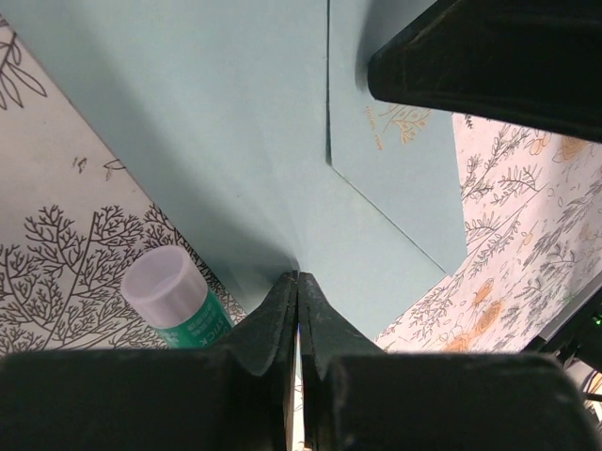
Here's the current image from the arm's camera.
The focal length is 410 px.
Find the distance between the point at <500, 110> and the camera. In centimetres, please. 10.5 centimetres
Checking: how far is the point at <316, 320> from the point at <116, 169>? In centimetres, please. 6.1 centimetres
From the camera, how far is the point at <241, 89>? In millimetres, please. 109 millimetres
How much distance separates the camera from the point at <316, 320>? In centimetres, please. 9.4 centimetres
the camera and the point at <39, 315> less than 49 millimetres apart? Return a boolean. false
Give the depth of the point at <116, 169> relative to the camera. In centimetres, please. 10.0 centimetres
